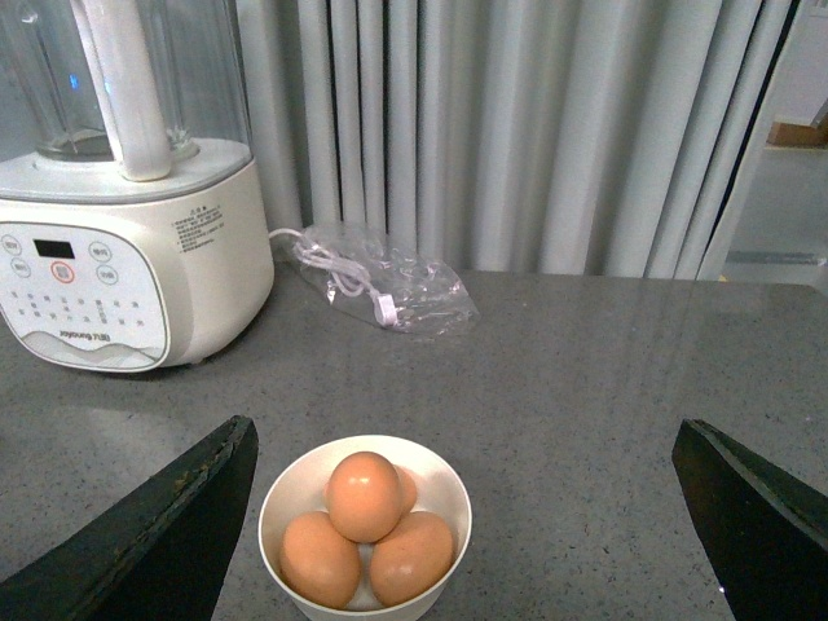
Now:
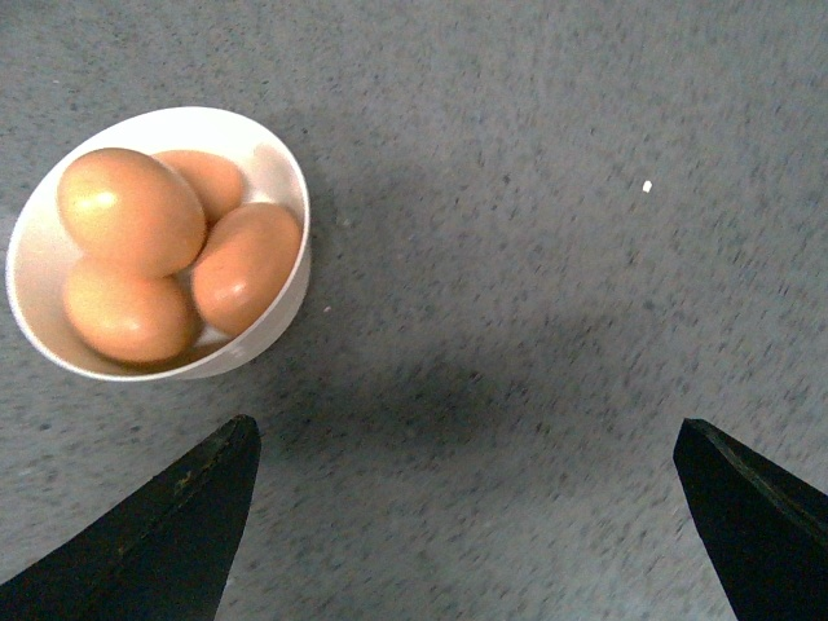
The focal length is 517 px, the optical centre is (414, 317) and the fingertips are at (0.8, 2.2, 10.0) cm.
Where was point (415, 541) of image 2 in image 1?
out of view
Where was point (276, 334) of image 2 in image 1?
[414, 617]
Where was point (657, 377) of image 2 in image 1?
out of view
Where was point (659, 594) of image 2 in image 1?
out of view
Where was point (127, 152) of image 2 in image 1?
[381, 457]
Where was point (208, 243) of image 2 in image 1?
[396, 529]
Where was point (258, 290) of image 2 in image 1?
[420, 575]
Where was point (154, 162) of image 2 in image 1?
[393, 468]
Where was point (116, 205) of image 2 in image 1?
[368, 486]
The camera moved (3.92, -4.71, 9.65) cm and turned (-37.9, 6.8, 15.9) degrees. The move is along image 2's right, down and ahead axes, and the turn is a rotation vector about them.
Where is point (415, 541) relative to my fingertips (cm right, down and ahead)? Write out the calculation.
Match in image 1: out of view, so can't triangulate
Depth ~ 20.0 cm
Right of the camera = (x - centre x) * depth / focal length = (415 - 414) * 20.0 / 517 = 0.0 cm
Down from the camera = (y - centre y) * depth / focal length = (541 - 317) * 20.0 / 517 = 8.7 cm
Offset = (right, down, depth) - fingertips = (0.0, 8.7, 20.0) - (0.8, 2.2, 10.0) = (-0.8, 6.5, 10.0) cm
Between the fingers? no
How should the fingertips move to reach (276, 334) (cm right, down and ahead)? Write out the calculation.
Match in image 1: (414, 617)
Lens distortion: small
Corrected for the turn = (414, 617) rotated by (37.9, -6.8, -15.9) degrees = (382, 249)
Parallax in x = 382 - 276 = 106 px
Pixels from centre = 382 - 414 = -32 px
Depth = (focal length * move right - pixels from centre * move ahead) / parallax = (517 * 3.92 - (-32) * 9.65) / 106 = (2026.64 - (-308.8)) / 106 = 2335.44 / 106 = 22.0 cm
Right of the camera = (x - centre x) * depth / focal length = (276 - 414) * 22.0 / 517 = -5.9 cm
Down from the camera = (y - centre y) * depth / focal length = (334 - 317) * 22.0 / 517 = 0.7 cm
Offset = (right, down, depth) - fingertips = (-5.9, 0.7, 22.0) - (0.8, 2.2, 10.0) = (-6.7, -1.5, 12.0) cm
Between the fingers? no
